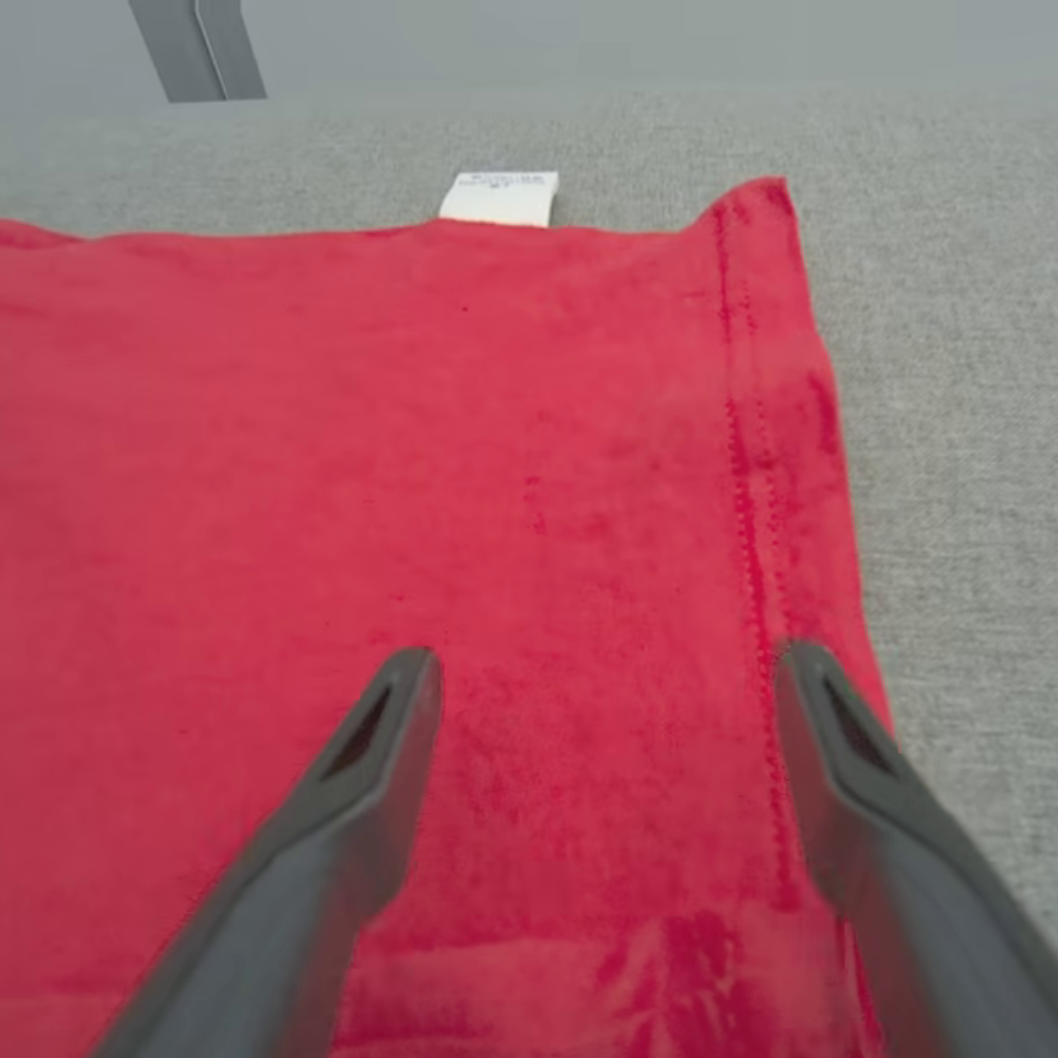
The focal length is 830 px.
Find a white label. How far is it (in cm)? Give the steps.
Pixel: (498, 195)
Endpoints: (447, 192), (553, 199)
Size in the image = √((553 - 447)² + (199 - 192)²) = 106 px
Actual size ≈ 2.6 cm
Depth = focal length · actual size / size in the image = 830 · 2.6 / 106 = 20.4 cm
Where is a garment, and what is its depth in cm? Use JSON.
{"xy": [170, 419], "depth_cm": 15.9}
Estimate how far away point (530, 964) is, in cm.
10.1
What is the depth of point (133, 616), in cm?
13.2
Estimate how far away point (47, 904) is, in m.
0.107
